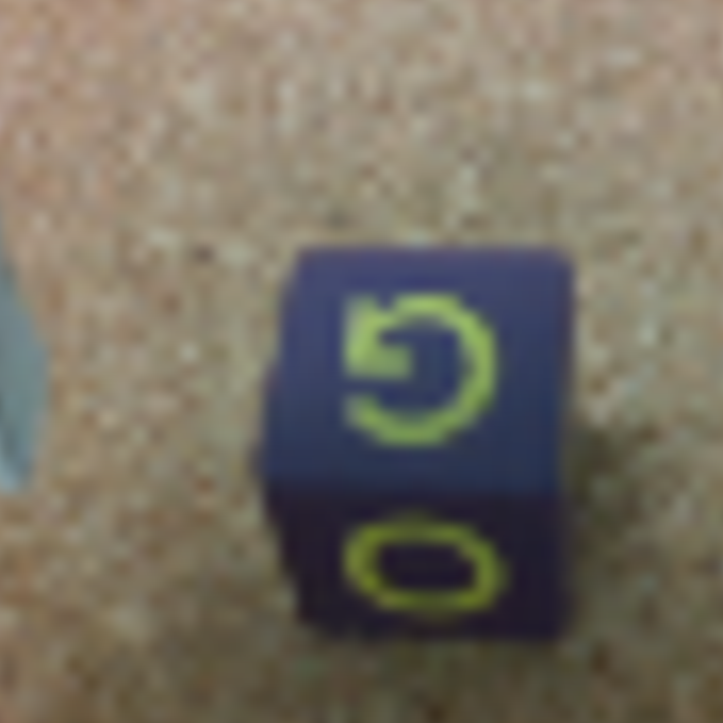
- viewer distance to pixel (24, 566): 22.9 centimeters.
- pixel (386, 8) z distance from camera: 28.6 centimeters.
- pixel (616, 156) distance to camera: 26.1 centimeters.
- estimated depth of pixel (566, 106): 26.8 centimeters.
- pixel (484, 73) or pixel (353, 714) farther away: Pixel (484, 73).
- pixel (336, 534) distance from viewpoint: 19.6 centimeters.
